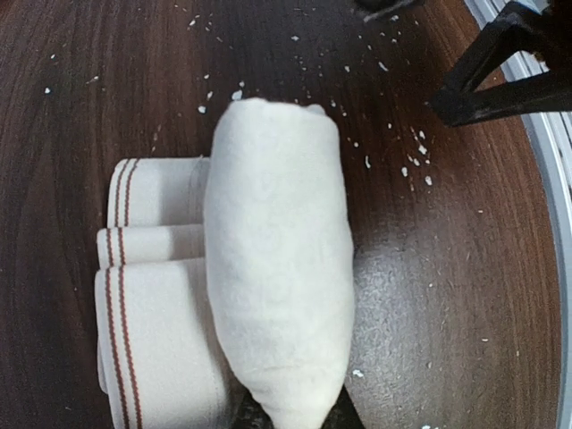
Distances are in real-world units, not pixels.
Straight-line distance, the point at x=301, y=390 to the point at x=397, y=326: 66 millimeters.
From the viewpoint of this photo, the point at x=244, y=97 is 115 millimeters away.
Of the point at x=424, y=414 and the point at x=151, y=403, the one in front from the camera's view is the point at x=151, y=403.
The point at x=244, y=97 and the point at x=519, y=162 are 163 millimeters apart.
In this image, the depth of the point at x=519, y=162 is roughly 147 millimeters.
